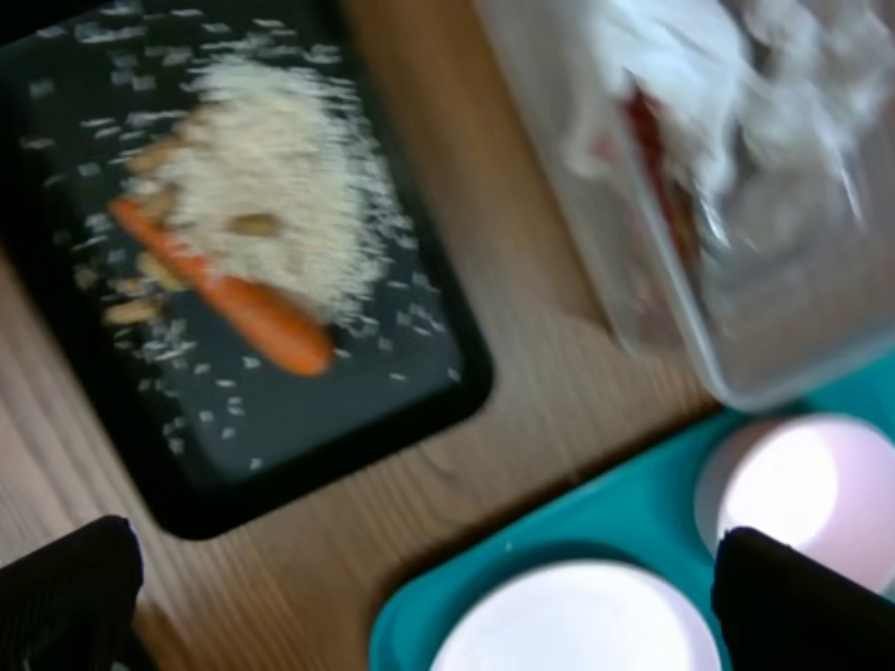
left-right and up-down from the tool axis to the black tray located at <10, 81>: left by 20.5 centimetres and up by 5.6 centimetres
the cup located at <806, 478> lateral side vs the fingertips: right
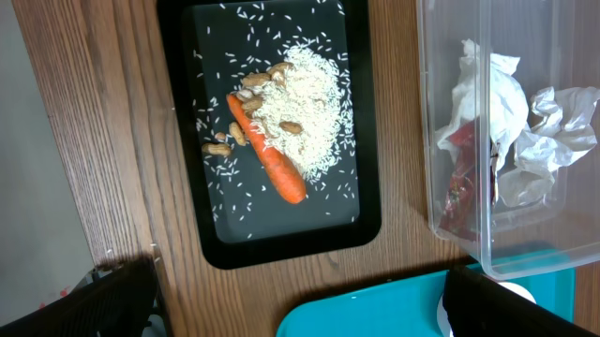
the black tray located at <284, 230> lateral side vs the fingertips: left
